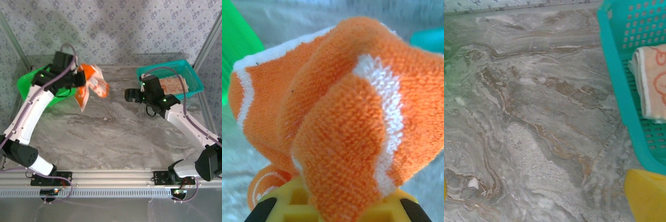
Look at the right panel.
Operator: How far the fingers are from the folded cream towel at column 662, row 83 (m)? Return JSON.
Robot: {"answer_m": 0.260}
